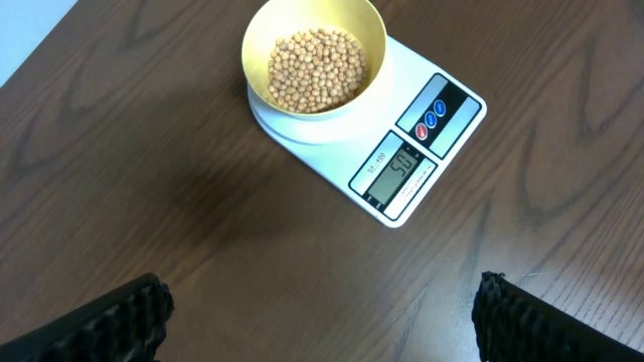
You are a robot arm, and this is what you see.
I want to know the distance between the gripper fingertips and the pale-yellow bowl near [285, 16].
Approx. 26.8 cm
In which direction and by how much should the end effector translate sideways to align with the white scale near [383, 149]?
Right: 5.6 cm
How far in front of the end effector tip, along its axis, is the white scale?
Approx. 21.5 cm
